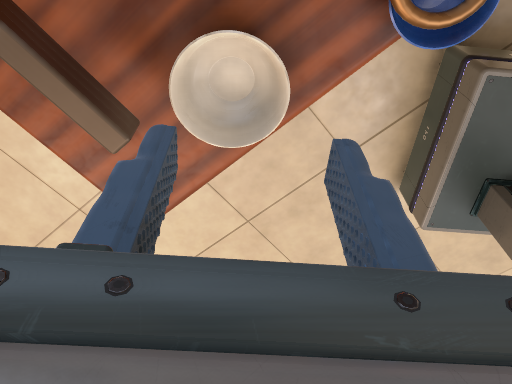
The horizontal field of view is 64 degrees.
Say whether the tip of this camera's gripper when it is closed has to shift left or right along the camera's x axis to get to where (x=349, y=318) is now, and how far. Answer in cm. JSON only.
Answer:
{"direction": "right", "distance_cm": 1.7}

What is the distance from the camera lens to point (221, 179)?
1.478 meters

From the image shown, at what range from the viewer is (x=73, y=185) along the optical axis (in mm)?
1489

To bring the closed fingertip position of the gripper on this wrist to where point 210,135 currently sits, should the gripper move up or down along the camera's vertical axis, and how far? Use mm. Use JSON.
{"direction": "up", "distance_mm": 51}

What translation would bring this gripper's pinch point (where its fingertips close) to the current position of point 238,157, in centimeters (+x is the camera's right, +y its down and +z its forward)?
(-2.2, -3.1, 38.6)

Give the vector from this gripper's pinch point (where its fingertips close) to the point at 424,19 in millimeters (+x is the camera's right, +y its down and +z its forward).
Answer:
(163, -151, 232)

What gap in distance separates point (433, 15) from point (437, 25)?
10mm

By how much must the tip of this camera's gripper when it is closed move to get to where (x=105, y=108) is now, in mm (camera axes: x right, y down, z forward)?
(-151, -70, 253)

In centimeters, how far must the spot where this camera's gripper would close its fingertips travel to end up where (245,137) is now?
32.1

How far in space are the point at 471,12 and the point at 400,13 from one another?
0.067 meters

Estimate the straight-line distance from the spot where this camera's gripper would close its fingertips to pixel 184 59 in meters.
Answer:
0.308

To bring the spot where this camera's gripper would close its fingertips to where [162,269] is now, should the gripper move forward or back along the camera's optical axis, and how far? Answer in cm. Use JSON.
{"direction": "back", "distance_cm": 8.9}

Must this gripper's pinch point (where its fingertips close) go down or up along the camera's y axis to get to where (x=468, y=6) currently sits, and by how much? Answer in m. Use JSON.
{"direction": "up", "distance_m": 0.161}

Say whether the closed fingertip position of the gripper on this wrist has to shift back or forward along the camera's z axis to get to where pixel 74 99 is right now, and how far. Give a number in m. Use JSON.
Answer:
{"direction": "forward", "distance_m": 0.234}

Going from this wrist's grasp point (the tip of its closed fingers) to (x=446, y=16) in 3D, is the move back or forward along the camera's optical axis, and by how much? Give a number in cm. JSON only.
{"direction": "forward", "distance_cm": 23.1}

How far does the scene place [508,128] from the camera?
1.093 metres

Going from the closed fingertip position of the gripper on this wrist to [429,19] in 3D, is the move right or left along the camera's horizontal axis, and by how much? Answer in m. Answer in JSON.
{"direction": "right", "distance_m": 0.168}

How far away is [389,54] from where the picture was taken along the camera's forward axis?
4.070 ft

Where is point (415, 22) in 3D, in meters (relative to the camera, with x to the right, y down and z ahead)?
(0.154, -0.164, 0.398)
